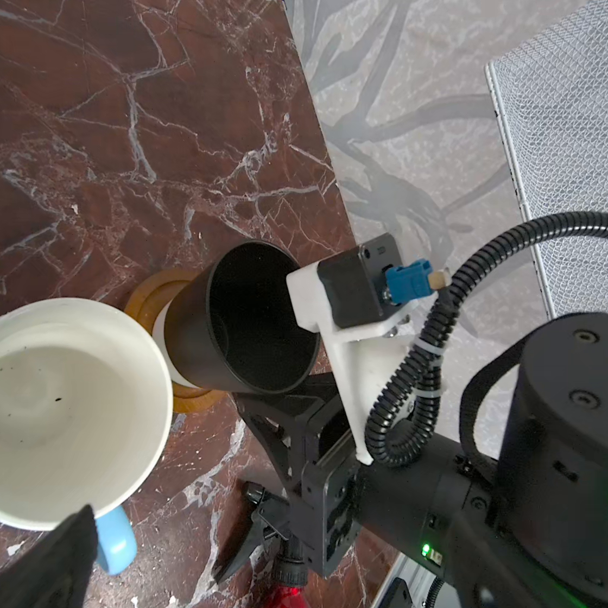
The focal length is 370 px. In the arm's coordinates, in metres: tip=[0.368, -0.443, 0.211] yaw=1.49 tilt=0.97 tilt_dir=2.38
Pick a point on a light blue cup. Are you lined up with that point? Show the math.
Light blue cup: pixel (56, 411)
Where the gripper would land if lowered vertically: (129, 490)
Error right in the picture ≈ -0.008 m
Error up in the picture ≈ 0.032 m
Picture right, in the arm's axes = (cos(yaw), sin(yaw)) = (cos(1.49), sin(1.49)) = (0.081, 0.997)
Picture up, in the arm's axes = (-sin(yaw), cos(yaw)) = (-0.997, 0.081)
Move = error right × picture right + error up × picture up = -0.008 × (0.081, 0.997) + 0.032 × (-0.997, 0.081) = (-0.033, -0.005) m
Goal = tip + move = (0.368, -0.443) + (-0.033, -0.005) = (0.335, -0.448) m
Length of the move = √((-0.033)² + (-0.005)²) = 0.033 m
Lined up (within 0.02 m)? 0.033 ≥ 0.02, so no
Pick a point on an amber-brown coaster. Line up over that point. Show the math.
Amber-brown coaster: pixel (153, 291)
Where the gripper would land if lowered vertically: (129, 490)
Error right in the picture ≈ 0.050 m
Error up in the picture ≈ 0.117 m
Picture right, in the arm's axes = (cos(yaw), sin(yaw)) = (cos(1.49), sin(1.49)) = (0.081, 0.997)
Picture up, in the arm's axes = (-sin(yaw), cos(yaw)) = (-0.997, 0.081)
Move = error right × picture right + error up × picture up = 0.050 × (0.081, 0.997) + 0.117 × (-0.997, 0.081) = (-0.113, 0.059) m
Goal = tip + move = (0.368, -0.443) + (-0.113, 0.059) = (0.255, -0.384) m
Length of the move = √((-0.113)² + 0.059²) = 0.127 m
Lined up already (within 0.02 m)? 0.127 ≥ 0.02, so no
